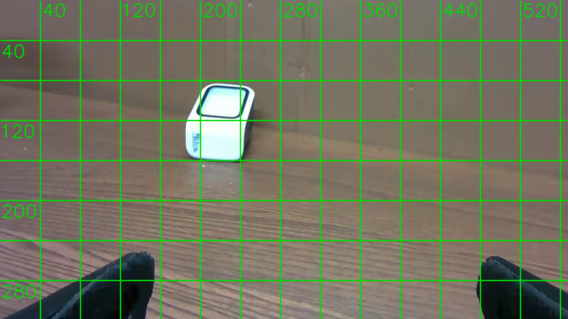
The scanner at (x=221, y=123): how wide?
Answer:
3.7 inches
